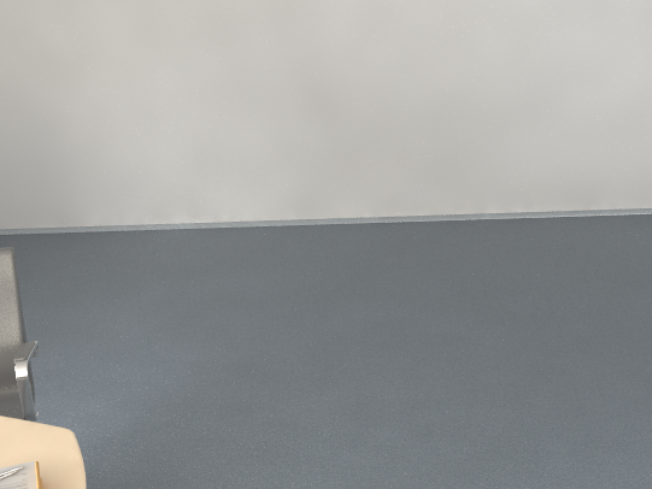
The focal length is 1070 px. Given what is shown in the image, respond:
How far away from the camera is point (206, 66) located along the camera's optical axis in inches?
271

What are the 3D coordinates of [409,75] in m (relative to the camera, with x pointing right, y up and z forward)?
(0.53, 1.08, 6.82)

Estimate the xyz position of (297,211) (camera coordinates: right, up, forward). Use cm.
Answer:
(-19, 22, 721)

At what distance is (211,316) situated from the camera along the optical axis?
19.4 feet

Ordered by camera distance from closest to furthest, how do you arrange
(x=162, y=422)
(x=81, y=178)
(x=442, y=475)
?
(x=442, y=475)
(x=162, y=422)
(x=81, y=178)

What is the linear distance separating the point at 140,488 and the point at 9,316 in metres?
0.90

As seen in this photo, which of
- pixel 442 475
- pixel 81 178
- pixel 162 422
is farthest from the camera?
pixel 81 178

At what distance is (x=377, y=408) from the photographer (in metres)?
4.86

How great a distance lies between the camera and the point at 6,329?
4.06m

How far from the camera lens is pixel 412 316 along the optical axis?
5.75m

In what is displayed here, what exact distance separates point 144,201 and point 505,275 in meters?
2.55

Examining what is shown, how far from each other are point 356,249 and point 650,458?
2.77m

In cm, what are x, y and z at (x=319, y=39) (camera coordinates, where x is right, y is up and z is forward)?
(-4, 130, 678)

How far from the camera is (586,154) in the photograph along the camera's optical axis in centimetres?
692

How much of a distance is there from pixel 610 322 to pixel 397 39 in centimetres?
233

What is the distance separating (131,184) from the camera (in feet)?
23.7

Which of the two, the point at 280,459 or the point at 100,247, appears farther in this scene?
the point at 100,247

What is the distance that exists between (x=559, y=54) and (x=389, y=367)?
2608 mm

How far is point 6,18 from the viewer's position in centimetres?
688

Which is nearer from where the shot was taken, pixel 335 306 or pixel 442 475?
pixel 442 475

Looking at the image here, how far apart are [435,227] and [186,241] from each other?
5.39ft

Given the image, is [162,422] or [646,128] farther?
[646,128]

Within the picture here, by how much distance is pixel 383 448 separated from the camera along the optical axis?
4.54m
